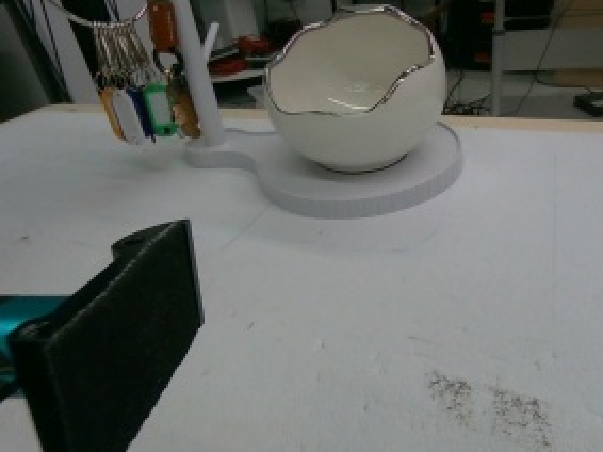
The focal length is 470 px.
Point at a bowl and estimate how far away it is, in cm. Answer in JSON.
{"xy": [356, 73], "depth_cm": 38.8}
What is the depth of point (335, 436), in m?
0.187
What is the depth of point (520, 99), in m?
2.265
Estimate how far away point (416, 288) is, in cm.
25.6
